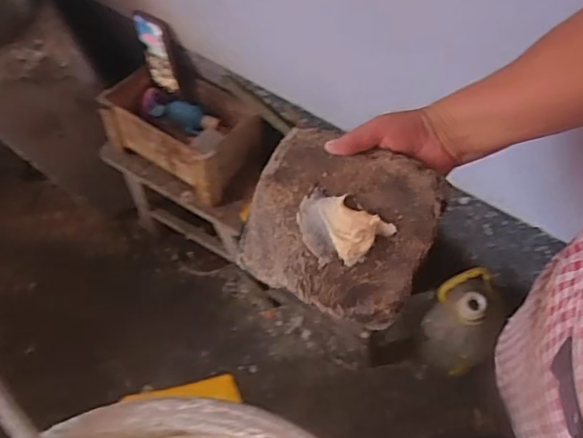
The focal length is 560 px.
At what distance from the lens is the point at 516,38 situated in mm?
603

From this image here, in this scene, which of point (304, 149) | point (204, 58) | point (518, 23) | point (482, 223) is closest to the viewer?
point (304, 149)

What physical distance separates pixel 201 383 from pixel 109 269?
78.7 centimetres

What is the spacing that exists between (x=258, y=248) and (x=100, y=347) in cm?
104.3

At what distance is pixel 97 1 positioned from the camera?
1.108m

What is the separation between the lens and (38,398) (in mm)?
1387

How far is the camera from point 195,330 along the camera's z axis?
137.5 centimetres

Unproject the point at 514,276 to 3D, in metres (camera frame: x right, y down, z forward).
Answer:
(0.405, 0.104, 0.988)

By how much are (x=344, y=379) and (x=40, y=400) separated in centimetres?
72.2

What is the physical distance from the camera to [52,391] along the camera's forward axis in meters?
1.388

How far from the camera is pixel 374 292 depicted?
1.605 feet

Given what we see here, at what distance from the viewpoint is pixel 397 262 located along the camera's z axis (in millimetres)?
487

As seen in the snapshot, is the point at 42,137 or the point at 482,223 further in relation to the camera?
the point at 42,137

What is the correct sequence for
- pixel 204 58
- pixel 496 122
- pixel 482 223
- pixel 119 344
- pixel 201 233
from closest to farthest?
1. pixel 496 122
2. pixel 482 223
3. pixel 204 58
4. pixel 201 233
5. pixel 119 344

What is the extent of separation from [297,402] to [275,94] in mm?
694

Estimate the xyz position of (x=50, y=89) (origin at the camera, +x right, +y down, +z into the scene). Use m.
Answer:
(-0.418, -0.227, 1.025)

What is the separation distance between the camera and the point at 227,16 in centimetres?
87.5

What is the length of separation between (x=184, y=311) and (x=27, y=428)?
82.3 centimetres

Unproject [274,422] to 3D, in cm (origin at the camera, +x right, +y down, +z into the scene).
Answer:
(-1.6, 21.1, 58.7)

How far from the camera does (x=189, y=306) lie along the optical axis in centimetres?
140.0

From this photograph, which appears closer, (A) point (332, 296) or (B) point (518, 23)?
(A) point (332, 296)

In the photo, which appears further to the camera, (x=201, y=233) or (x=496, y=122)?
(x=201, y=233)

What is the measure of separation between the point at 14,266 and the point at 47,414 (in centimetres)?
39.1
